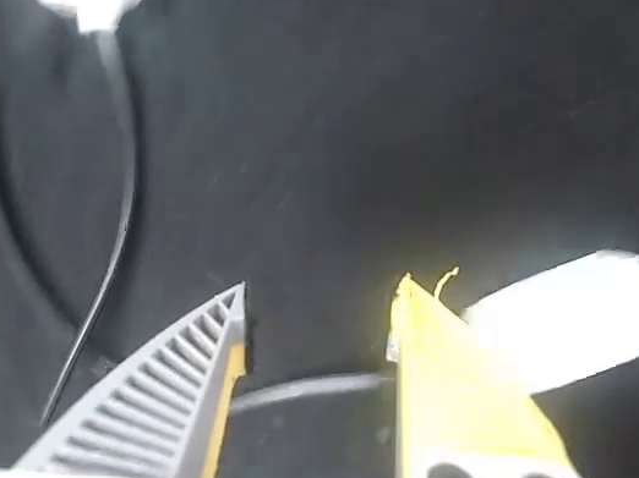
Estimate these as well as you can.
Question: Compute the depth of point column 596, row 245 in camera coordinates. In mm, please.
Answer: 184 mm.

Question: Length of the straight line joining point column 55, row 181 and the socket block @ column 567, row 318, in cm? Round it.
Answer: 17 cm.

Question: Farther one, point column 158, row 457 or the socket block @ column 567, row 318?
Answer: The socket block @ column 567, row 318.

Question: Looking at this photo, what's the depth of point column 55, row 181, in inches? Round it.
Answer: 7 in.

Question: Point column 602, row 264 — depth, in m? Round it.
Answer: 0.17 m.

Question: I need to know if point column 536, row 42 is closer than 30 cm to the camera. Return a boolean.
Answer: True

